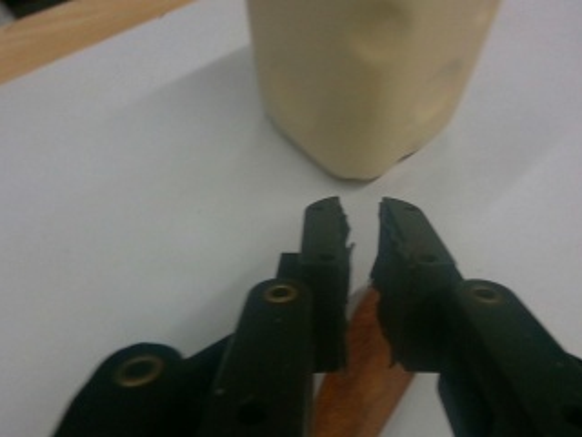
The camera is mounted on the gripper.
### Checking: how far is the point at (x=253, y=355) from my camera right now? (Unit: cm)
5.9 centimeters

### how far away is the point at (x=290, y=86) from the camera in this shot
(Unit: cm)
17.0 centimeters

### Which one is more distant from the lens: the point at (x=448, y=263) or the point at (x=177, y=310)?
the point at (x=177, y=310)

